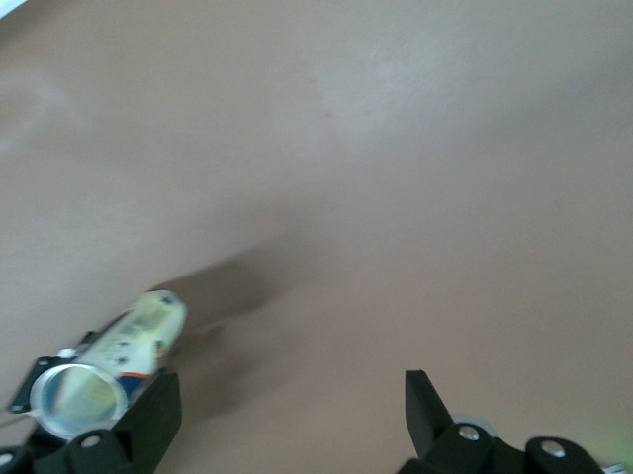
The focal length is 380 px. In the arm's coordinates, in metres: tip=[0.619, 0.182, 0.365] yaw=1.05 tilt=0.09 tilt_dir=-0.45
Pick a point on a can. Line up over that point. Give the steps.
Can: pixel (120, 346)
Where the gripper would land: (306, 227)
Gap right in the image ≈ -0.182 m
Gap up in the image ≈ -0.087 m
Image right, in the arm's axes = (cos(yaw), sin(yaw)) = (cos(1.05), sin(1.05)) = (0.498, 0.867)
Image up, in the arm's axes = (-sin(yaw), cos(yaw)) = (-0.867, 0.498)
Move = gap right × image right + gap up × image up = -0.182 × (0.498, 0.867) + (-0.087) × (-0.867, 0.498) = (-0.015, -0.201) m
Goal = tip + move = (0.619, 0.182) + (-0.015, -0.201) = (0.604, -0.019) m
Distance to move = √((-0.015)² + (-0.201)²) = 0.202 m
Lined up before moving (within 0.02 m)? 0.202 ≥ 0.02, so no
